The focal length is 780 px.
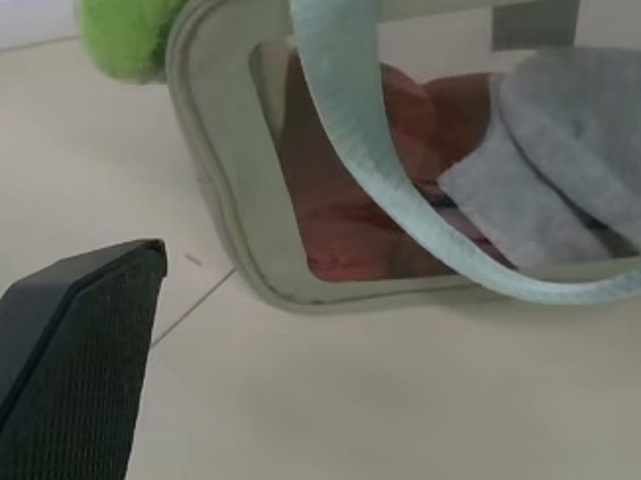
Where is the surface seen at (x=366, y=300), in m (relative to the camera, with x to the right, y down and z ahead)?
(0.019, 0.024, 0.310)

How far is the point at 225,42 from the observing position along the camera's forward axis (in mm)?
230

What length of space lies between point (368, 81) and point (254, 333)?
0.405 ft

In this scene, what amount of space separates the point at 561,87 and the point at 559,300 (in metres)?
0.078

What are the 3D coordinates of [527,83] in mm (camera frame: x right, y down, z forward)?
(76, -57, 281)

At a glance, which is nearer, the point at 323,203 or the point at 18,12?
the point at 323,203

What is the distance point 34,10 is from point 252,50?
282 millimetres

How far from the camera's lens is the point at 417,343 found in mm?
295

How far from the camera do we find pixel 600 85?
276 millimetres

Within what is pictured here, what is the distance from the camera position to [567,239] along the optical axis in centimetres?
27.6

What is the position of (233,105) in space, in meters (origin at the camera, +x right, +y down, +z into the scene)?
(-0.027, -0.043, 0.247)

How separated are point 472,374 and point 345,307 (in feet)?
0.190

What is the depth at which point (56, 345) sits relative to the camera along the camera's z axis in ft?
0.234

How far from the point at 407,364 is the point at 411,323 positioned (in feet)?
0.060

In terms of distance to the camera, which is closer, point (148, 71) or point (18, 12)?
point (148, 71)

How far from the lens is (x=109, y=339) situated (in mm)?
83

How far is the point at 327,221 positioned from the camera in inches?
11.18

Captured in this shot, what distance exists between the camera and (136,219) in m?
0.364

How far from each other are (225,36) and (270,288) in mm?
114

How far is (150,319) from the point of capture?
9.7cm
